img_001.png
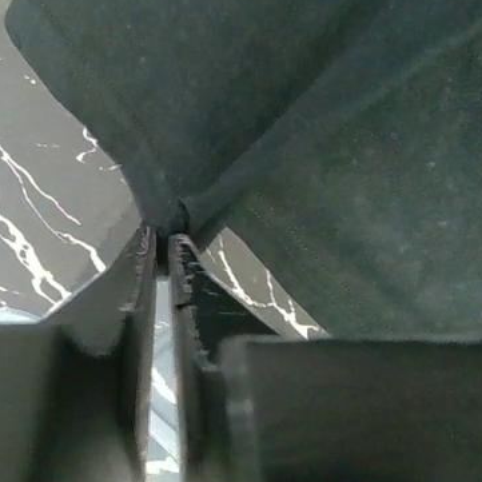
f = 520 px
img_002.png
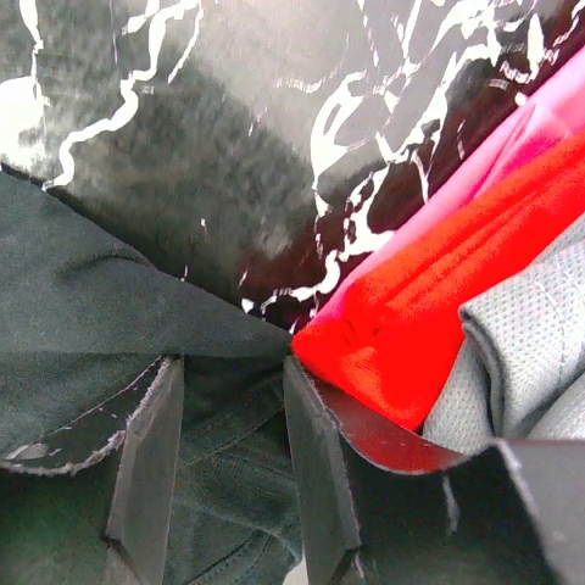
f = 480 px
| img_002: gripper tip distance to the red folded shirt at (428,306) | 6.1 centimeters |
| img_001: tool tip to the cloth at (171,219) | 4.9 centimeters |
